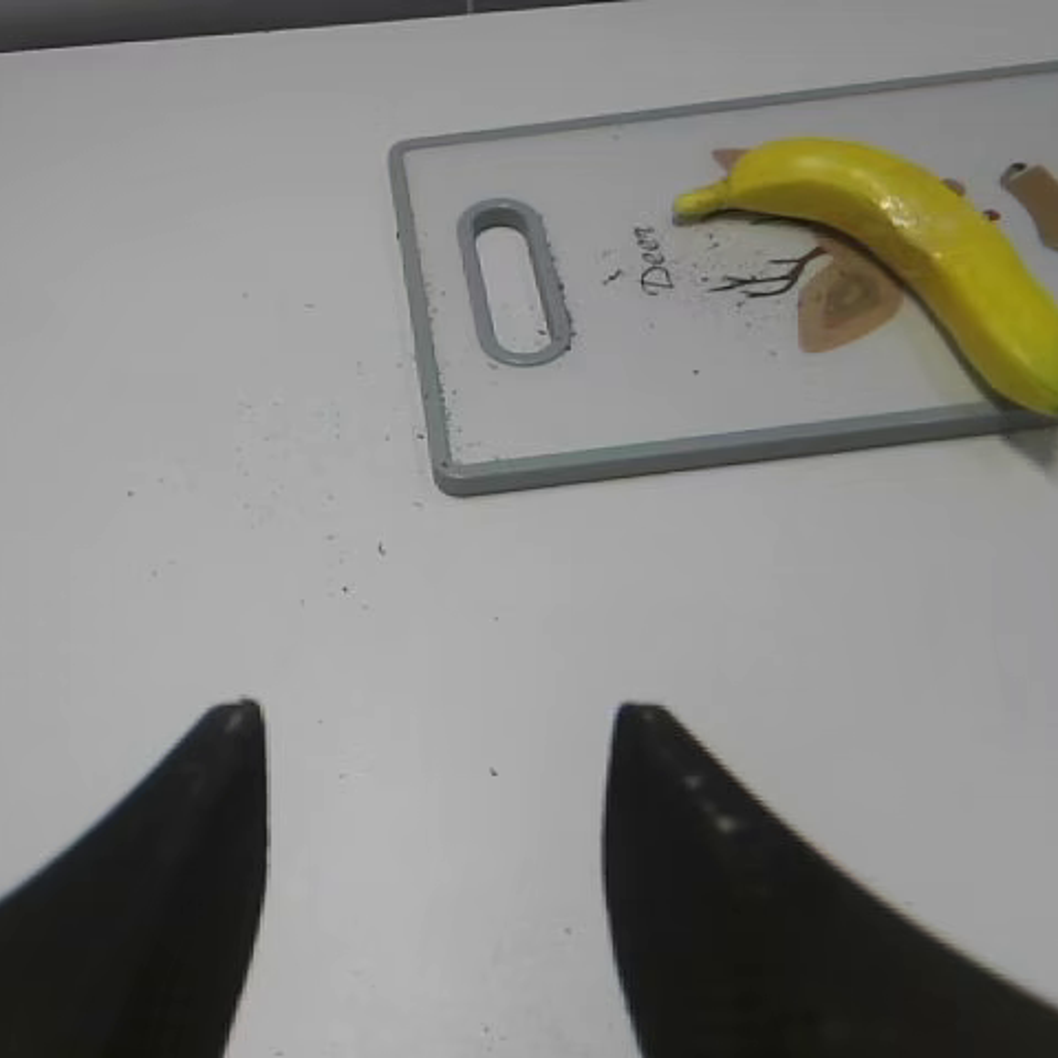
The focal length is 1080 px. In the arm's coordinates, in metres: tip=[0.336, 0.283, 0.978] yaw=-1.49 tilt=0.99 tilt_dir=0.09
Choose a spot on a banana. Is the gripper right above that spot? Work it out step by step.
Banana: at (951, 254)
Going straight down, the gripper lands: below the image
Gap right in the image ~ 0.207 m
Gap up in the image ~ 0.293 m
Image right, in the arm's axes = (cos(yaw), sin(yaw)) = (cos(-1.49), sin(-1.49)) = (0.081, -0.997)
Image up, in the arm's axes = (-sin(yaw), cos(yaw)) = (0.997, 0.081)
Move = gap right * image right + gap up * image up = 0.207 * (0.081, -0.997) + 0.293 * (0.997, 0.081) = (0.309, -0.183) m
Goal = tip + move = (0.336, 0.283) + (0.309, -0.183) = (0.645, 0.100) m
Distance to move = sqrt(0.309**2 + (-0.183)**2) = 0.359 m
Lined up (within 0.02 m)? 0.359 >= 0.02, so no
